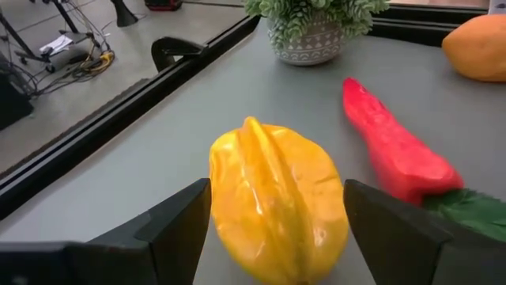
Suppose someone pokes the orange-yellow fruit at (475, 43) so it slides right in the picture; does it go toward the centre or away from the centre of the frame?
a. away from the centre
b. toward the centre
a.
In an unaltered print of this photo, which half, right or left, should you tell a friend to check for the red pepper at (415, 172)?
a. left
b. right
b.
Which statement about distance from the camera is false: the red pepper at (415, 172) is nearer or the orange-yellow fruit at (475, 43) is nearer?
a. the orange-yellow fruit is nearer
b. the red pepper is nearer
a.
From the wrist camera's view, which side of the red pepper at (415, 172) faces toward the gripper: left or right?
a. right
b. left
b.
